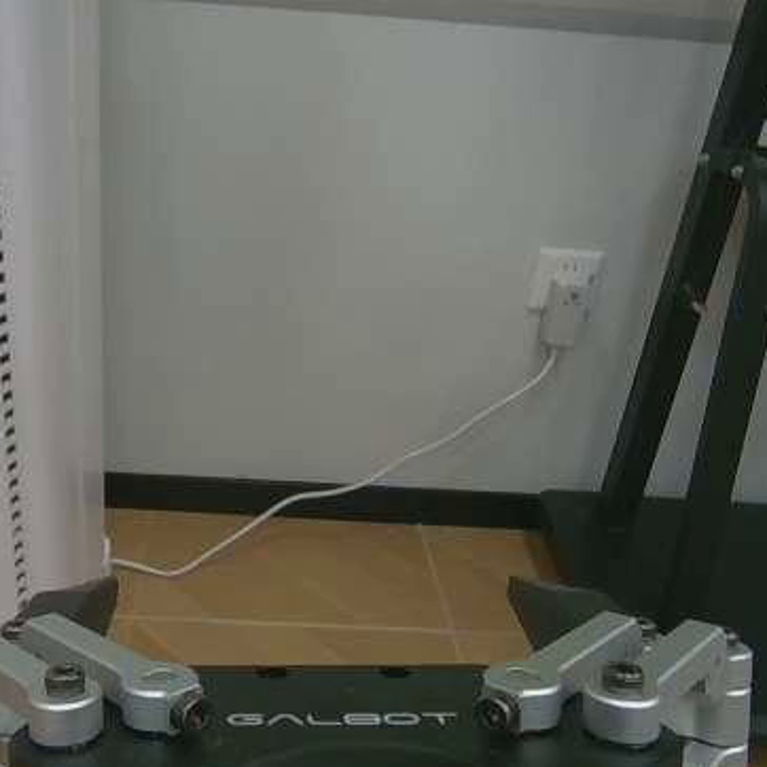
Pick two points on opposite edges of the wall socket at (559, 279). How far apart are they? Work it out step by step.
True size ≈ 8.1 cm
Opposite edges: (532, 277), (595, 282)
Size in the image = √((595 − 532)² + (282 − 277)²) = 63 px
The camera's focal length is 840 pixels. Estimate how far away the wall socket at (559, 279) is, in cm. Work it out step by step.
Distance = focal length × true size ÷ size in the image = 840 × 8.1 ÷ 63 = 108.0 cm
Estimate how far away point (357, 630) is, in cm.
104.6
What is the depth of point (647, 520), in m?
1.161
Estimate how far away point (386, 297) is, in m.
1.103
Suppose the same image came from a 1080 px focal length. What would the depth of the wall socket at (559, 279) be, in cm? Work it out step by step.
Distance = focal length × true size ÷ size in the image = 1080 × 8.1 ÷ 63 = 138.9 cm
